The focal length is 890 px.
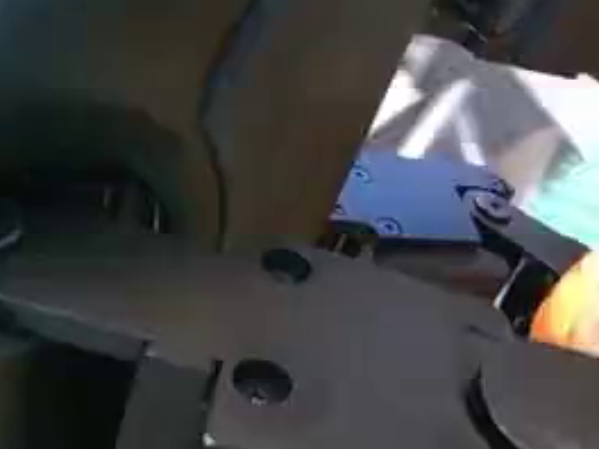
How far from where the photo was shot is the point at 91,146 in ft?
0.217

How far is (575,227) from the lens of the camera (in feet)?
1.057

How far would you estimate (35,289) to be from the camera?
60 millimetres

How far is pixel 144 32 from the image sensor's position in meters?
0.063

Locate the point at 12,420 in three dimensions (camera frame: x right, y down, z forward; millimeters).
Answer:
(-19, 13, 62)

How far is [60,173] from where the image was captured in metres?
0.067

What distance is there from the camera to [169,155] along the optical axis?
0.230 ft

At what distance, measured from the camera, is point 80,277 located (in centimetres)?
6.2

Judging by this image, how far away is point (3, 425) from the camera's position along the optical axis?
0.062 metres

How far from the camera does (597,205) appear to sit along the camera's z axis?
32.2cm
